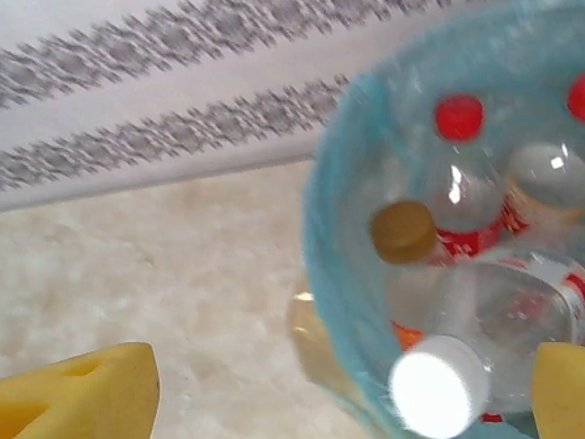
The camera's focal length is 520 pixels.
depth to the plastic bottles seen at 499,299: 223 millimetres
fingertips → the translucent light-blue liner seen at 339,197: 175 millimetres
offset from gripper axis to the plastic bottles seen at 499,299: 68 millimetres to the right, 74 millimetres down
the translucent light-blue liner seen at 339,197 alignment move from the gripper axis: 1 millimetre to the left, then 55 millimetres down
